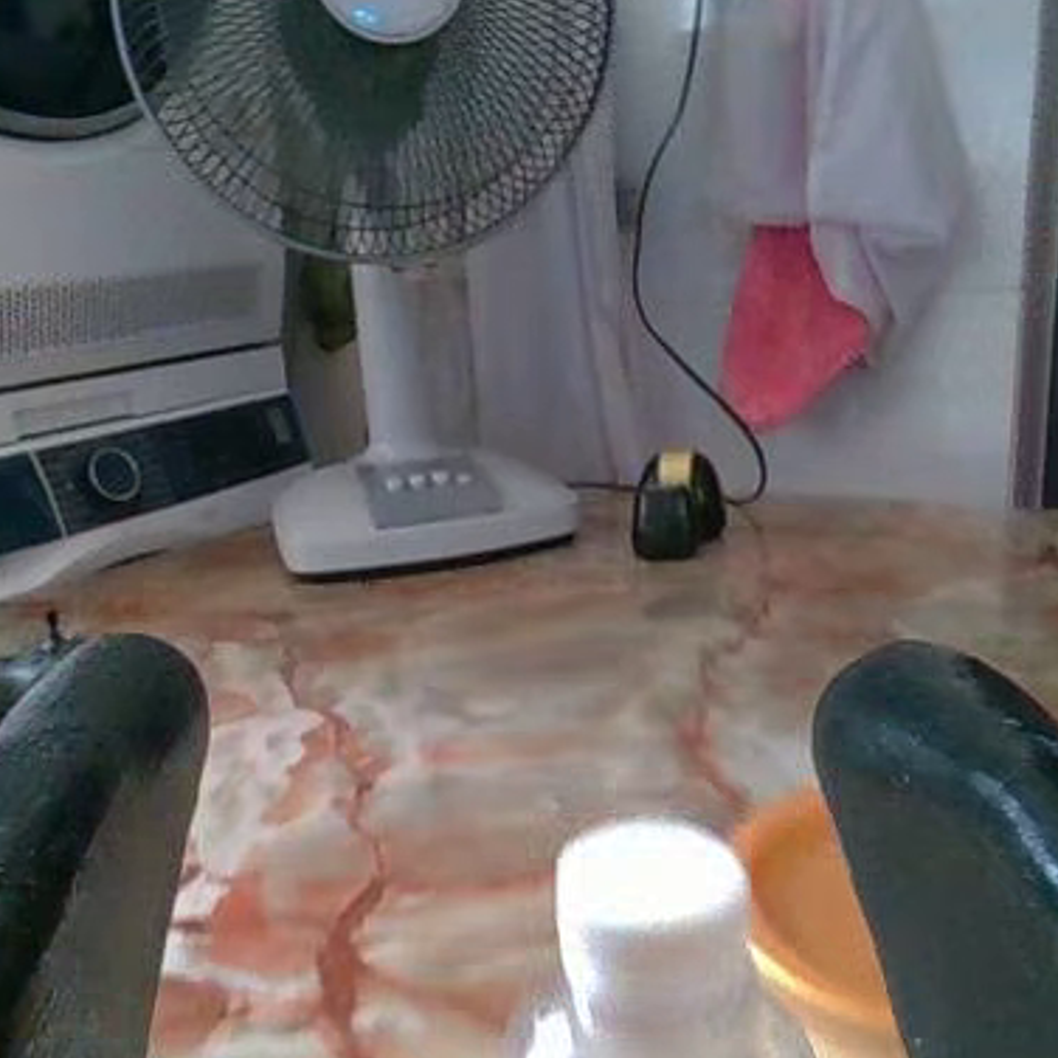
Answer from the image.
From the image, the width of the white cap at column 651, row 893 is estimated at 28 millimeters.
Along the camera's viewing axis, the white cap at column 651, row 893 is 171 millimeters out.
